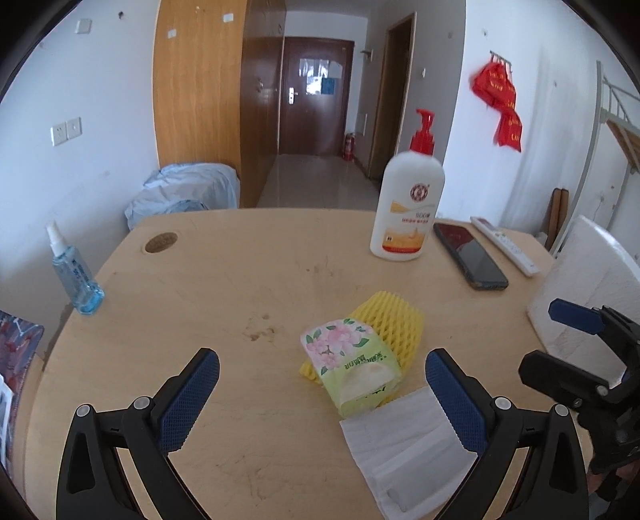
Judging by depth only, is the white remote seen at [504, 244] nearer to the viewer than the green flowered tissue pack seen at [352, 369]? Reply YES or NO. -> NO
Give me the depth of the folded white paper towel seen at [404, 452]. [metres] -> 0.138 m
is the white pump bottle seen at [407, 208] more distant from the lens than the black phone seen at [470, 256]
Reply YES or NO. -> NO
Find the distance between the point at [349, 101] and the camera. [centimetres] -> 305.4 cm
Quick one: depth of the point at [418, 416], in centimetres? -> 16.5 cm
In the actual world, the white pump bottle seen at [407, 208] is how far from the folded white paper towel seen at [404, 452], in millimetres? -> 249 mm
